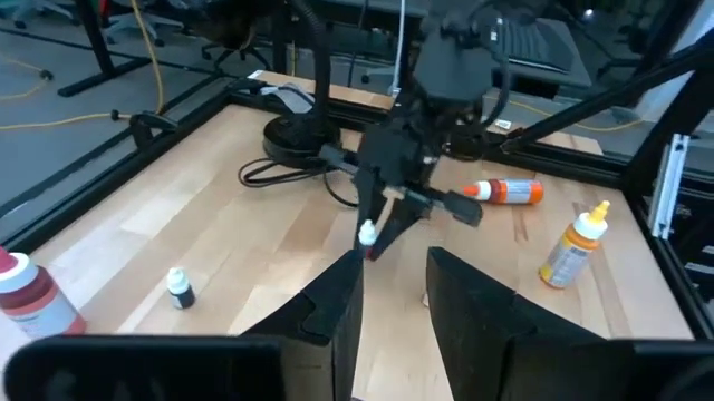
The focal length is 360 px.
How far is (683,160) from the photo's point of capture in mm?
527

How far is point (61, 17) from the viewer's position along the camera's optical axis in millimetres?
3392

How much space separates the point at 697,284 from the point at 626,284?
353 mm

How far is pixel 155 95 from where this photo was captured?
2441 millimetres

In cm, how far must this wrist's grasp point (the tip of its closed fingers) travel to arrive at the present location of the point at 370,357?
26.1

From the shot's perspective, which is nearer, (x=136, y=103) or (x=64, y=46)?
(x=136, y=103)

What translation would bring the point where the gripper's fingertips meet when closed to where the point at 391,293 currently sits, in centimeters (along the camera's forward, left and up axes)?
(28.7, -2.4, -7.9)

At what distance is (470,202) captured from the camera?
33.5 centimetres

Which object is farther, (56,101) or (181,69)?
(181,69)

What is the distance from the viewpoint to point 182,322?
345 millimetres

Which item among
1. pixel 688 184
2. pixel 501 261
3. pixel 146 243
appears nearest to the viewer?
pixel 146 243

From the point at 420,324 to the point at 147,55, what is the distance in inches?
135.94

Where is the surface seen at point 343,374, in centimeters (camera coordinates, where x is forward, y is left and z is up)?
(7.8, 0.4, -3.7)

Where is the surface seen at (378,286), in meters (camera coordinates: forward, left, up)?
(0.402, -0.020, -0.092)

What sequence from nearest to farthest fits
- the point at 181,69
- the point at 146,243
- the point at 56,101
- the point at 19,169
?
the point at 146,243 → the point at 19,169 → the point at 56,101 → the point at 181,69

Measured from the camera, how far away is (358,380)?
0.321 metres

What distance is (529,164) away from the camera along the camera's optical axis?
61.8cm

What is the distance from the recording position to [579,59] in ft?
2.951

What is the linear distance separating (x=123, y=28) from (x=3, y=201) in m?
2.391

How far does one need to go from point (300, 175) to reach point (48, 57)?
3360mm

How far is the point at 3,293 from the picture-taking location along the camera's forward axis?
26.0 cm

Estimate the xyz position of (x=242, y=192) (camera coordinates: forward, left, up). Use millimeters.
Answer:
(500, 163, 17)

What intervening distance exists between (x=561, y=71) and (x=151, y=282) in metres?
0.895

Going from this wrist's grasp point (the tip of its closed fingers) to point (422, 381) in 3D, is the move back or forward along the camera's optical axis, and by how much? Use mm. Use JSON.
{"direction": "forward", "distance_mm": 216}

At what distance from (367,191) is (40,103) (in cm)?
278.9

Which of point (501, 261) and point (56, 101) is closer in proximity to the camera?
point (501, 261)

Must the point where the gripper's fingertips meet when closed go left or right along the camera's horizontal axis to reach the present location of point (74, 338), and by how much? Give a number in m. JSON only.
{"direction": "left", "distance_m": 0.038}
